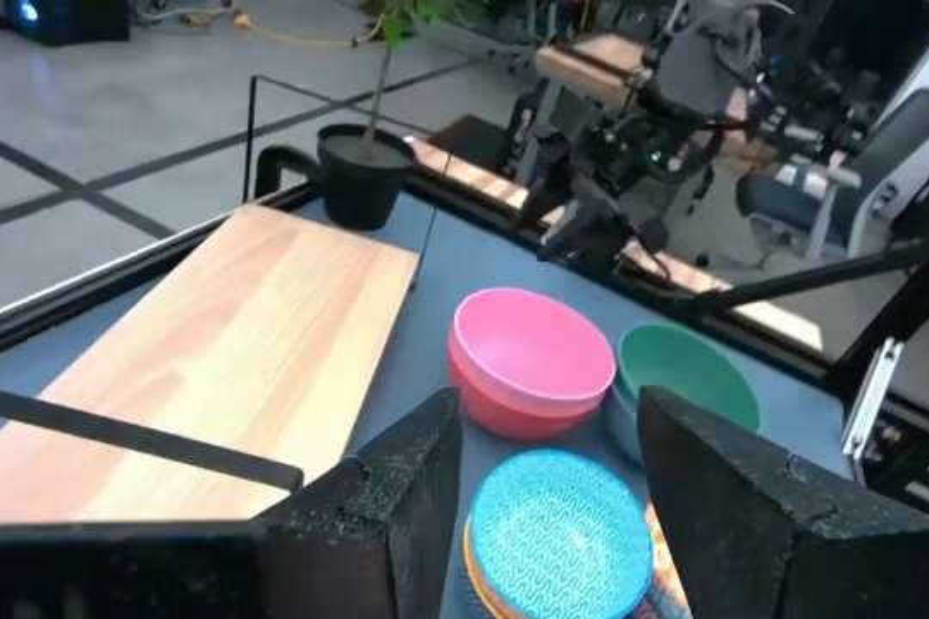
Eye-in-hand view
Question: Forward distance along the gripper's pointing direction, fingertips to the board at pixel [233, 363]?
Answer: 29.8 centimeters in the pointing direction.

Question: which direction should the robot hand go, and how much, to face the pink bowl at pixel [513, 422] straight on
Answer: You'd go 0.0 centimeters to the left and 19.3 centimeters down.

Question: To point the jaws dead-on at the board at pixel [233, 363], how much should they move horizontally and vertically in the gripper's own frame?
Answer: The in-plane displacement from the gripper axis to the board at pixel [233, 363] amounts to 22.1 centimeters to the left and 12.8 centimeters down.

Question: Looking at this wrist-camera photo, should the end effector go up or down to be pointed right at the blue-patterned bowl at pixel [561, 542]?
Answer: Down.

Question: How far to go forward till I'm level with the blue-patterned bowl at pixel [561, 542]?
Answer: Around 19.6 centimeters forward.

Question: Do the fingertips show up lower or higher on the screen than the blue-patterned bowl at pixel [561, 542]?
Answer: The fingertips are higher in the image.

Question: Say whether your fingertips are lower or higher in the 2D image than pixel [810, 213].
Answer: The fingertips are lower in the 2D image.

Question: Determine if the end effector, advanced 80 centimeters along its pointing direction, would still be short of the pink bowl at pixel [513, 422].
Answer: No

